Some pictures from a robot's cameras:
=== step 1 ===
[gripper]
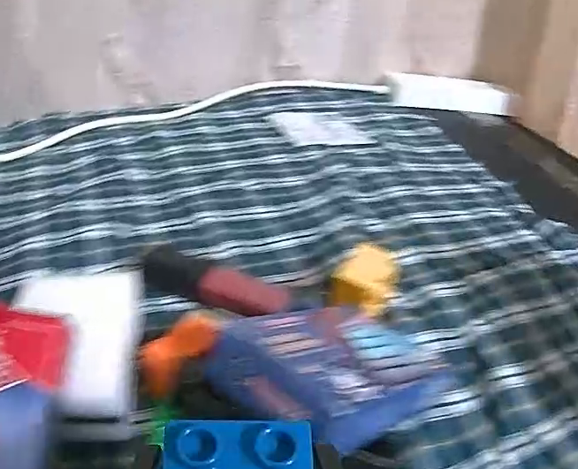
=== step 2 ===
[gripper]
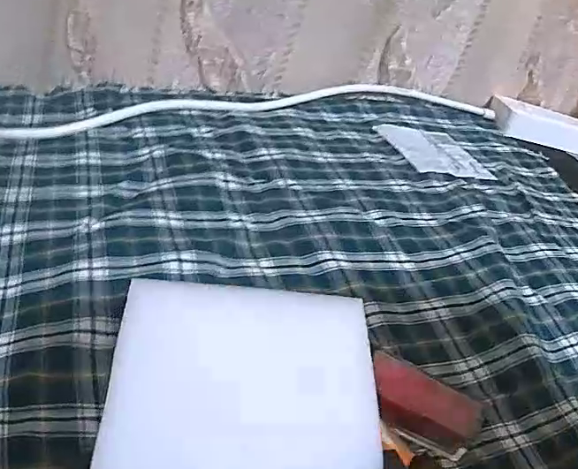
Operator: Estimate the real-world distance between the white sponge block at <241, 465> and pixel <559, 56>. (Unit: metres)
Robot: About 0.559 meters apart.
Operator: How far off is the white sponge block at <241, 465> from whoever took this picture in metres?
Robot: Its depth is about 0.097 meters.
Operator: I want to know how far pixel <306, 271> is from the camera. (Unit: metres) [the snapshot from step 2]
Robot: Looks like 0.258 meters.
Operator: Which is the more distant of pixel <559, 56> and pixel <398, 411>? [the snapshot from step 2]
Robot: Pixel <559, 56> is further away.
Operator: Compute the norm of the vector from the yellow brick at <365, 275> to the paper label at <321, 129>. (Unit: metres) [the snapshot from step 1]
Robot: Roughly 0.263 meters in a straight line.
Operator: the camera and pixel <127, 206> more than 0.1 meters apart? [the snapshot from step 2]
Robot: yes
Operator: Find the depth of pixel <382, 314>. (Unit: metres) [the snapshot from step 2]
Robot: It's about 0.241 meters away.
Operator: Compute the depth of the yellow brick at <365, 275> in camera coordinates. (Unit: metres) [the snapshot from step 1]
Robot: It's roughly 0.283 meters from the lens.
